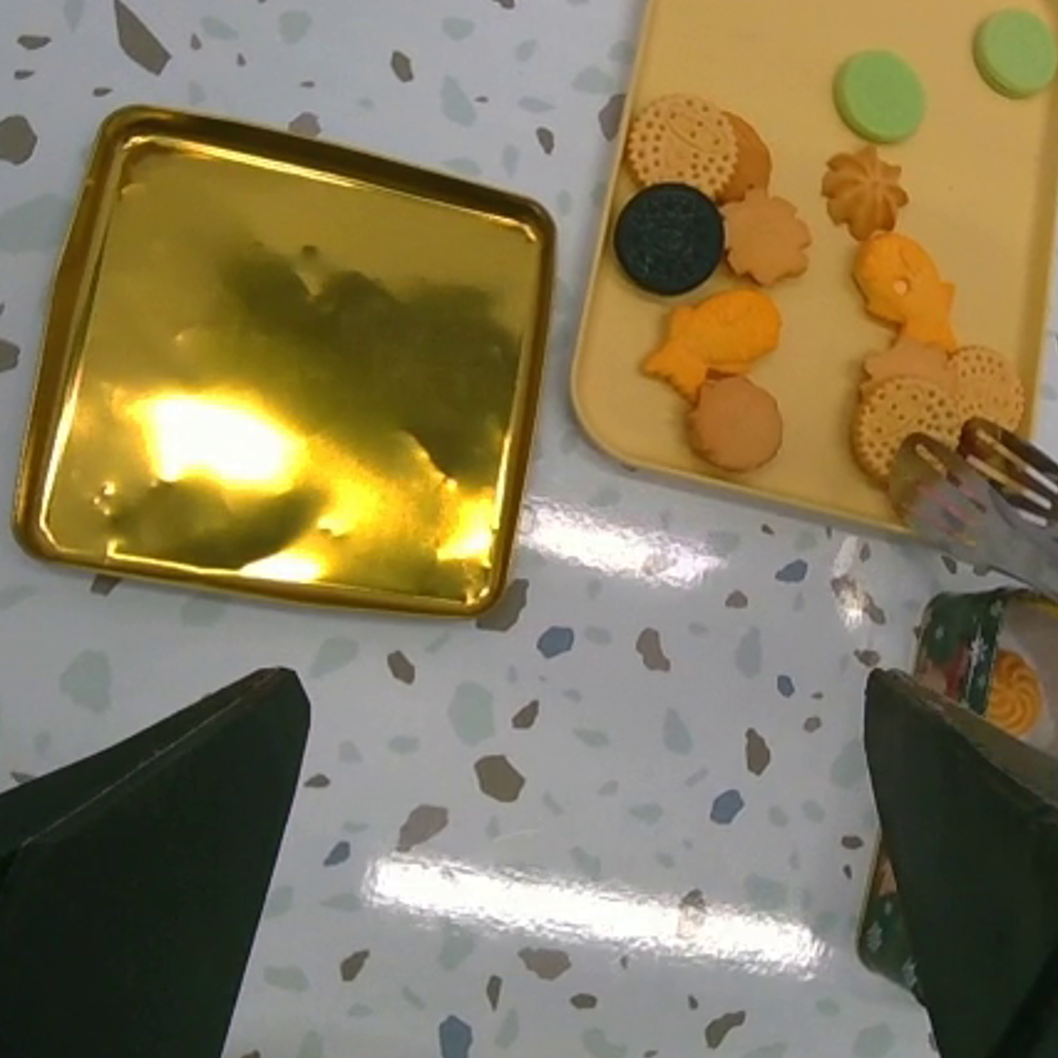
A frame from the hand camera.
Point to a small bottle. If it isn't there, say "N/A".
N/A
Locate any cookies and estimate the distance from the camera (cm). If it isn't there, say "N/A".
(768, 237), 42.0 cm
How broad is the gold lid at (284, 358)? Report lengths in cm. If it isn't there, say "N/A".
18.0 cm
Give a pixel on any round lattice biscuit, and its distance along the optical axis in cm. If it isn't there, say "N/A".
(935, 411), 43.5 cm
